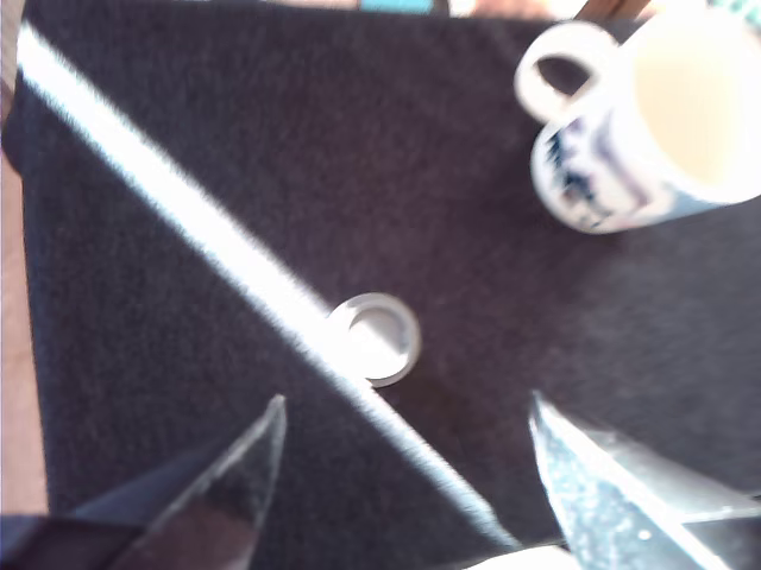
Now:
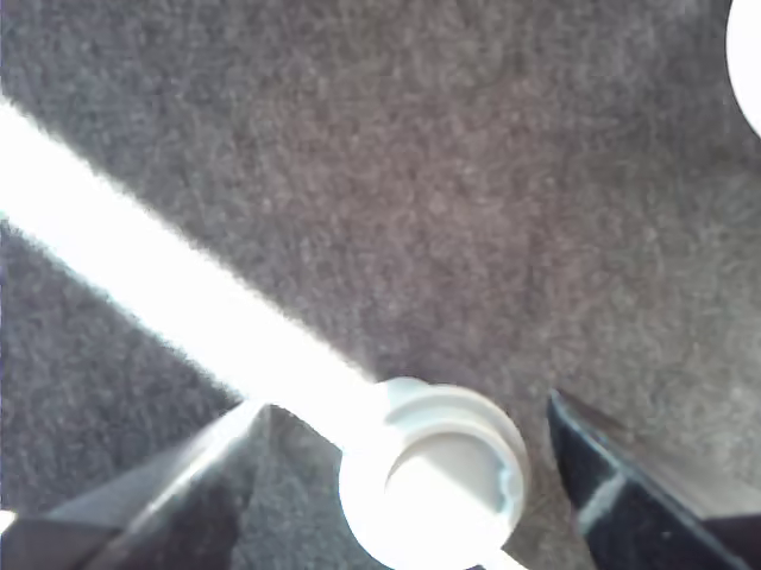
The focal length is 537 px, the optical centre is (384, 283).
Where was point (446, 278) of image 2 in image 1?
[385, 267]
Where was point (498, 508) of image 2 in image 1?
[401, 351]
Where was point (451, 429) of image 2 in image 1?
[380, 307]
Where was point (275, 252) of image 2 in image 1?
[295, 244]
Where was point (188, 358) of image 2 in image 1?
[244, 295]
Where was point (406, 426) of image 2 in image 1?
[358, 305]
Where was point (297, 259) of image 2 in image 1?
[306, 249]
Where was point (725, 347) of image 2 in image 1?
[543, 323]
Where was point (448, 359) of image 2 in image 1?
hidden
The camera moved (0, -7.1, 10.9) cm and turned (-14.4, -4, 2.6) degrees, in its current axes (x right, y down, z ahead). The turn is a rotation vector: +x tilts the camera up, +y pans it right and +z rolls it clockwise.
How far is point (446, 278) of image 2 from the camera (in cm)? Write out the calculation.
Same point in image 1: (385, 267)
Lens distortion: small
Corrected for the turn = (385, 267) rotated by (14.4, 4, -2.6) degrees = (420, 127)
Shift in y = 127 − 278 = -151 px
Pixels from centre = 127 − 283 = -156 px
Depth = (focal length × move down − pixels from centre × move ahead) ÷ shift = (537 × (-7.1) − (-156) × 10.9) ÷ (-151) = (-3812.7 − (-1700.4)) ÷ (-151) = -2112.3 ÷ (-151) = 14.0 cm
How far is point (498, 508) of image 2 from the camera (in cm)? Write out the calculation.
Same point in image 1: (401, 351)
Lens distortion: small
Corrected for the turn = (401, 351) rotated by (14.4, 4, -2.6) degrees = (439, 214)
Shift in y = 214 − 508 = -294 px
Pixels from centre = 214 − 283 = -69 px
Depth = (focal length × move down − pixels from centre × move ahead) ÷ shift = (537 × (-7.1) − (-69) × 10.9) ÷ (-294) = (-3812.7 − (-752.1)) ÷ (-294) = -3060.6 ÷ (-294) = 10.4 cm
